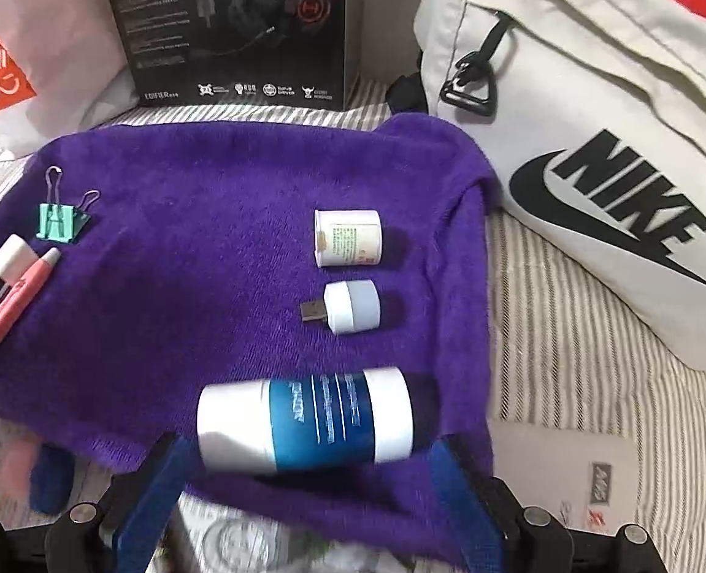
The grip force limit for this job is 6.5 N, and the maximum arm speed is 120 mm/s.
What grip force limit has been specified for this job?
6.5 N.
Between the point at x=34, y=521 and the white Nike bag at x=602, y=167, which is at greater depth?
white Nike bag at x=602, y=167
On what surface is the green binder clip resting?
It is resting on a purple cloth.
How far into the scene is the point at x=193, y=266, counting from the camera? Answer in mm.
197
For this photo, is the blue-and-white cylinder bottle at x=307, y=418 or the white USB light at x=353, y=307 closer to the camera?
blue-and-white cylinder bottle
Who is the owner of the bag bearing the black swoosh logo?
The photo does not show who owns the bag, so I cannot tell.
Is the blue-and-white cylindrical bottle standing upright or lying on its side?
Lying on its side.
